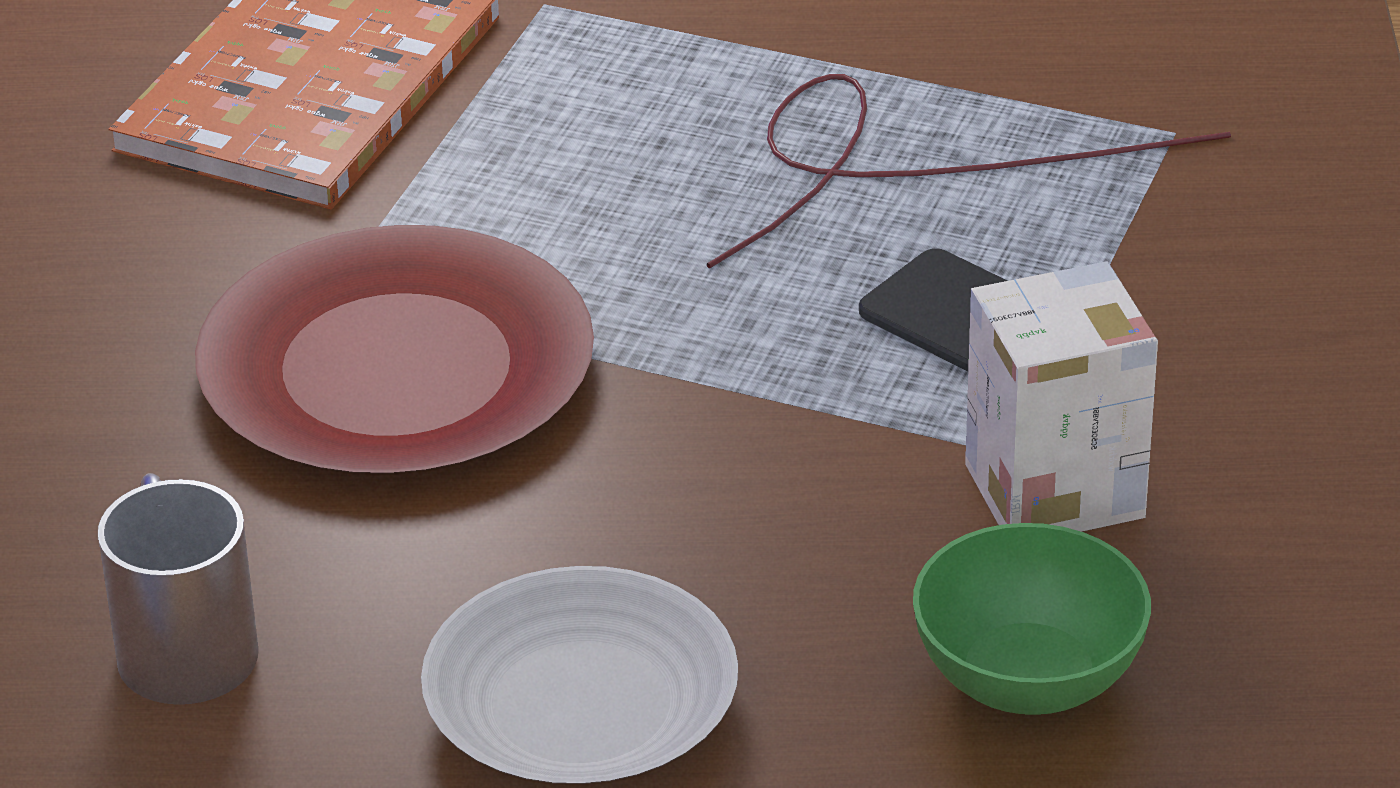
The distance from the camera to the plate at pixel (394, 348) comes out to 7.4 ft.
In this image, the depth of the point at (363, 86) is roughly 7.9 ft.
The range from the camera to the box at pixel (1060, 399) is 6.7 ft.
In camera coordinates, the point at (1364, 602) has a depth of 6.8 ft.
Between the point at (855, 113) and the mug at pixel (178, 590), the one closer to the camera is the mug at pixel (178, 590).
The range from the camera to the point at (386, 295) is 7.5 ft.
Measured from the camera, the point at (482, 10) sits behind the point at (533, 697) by 1.5 ft.
